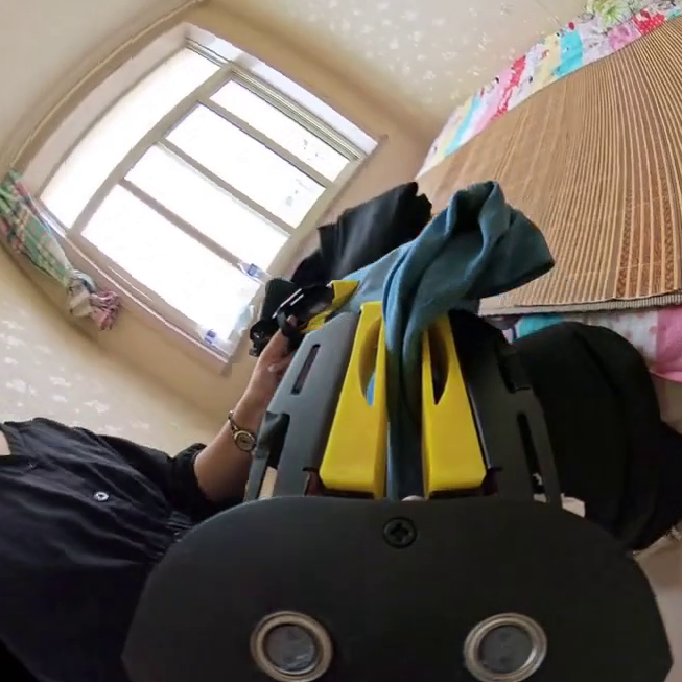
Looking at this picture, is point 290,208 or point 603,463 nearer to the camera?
point 603,463

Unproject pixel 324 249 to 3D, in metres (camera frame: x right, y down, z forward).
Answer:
(-0.068, -0.335, 1.050)

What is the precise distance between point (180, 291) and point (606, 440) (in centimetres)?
235.2

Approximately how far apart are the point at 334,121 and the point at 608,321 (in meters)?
2.686

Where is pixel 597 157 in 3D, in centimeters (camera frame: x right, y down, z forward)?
(47.7, -34.3, 33.7)

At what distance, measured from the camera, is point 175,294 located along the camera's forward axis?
199.8cm

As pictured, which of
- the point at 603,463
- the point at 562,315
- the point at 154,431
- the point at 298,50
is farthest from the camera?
the point at 298,50

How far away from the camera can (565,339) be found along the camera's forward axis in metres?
0.235

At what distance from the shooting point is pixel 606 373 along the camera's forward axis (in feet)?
0.652

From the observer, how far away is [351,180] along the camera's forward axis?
206.5 centimetres

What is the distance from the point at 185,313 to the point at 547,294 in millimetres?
2201

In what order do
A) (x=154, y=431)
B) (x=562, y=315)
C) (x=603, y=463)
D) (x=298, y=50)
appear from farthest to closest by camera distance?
(x=298, y=50), (x=154, y=431), (x=562, y=315), (x=603, y=463)

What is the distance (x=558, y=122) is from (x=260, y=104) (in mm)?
2584

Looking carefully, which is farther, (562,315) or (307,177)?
(307,177)

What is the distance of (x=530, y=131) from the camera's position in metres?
0.603

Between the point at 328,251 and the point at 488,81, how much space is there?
69.84 inches

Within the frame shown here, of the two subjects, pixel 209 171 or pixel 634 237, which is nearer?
pixel 634 237

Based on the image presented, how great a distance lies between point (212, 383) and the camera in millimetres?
1923

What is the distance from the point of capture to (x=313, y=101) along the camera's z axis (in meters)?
2.002

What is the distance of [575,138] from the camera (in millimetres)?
407

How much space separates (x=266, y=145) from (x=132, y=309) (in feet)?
5.409

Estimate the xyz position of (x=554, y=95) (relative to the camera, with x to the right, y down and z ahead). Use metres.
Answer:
(0.652, -0.783, 0.548)

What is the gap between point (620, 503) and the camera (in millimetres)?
152
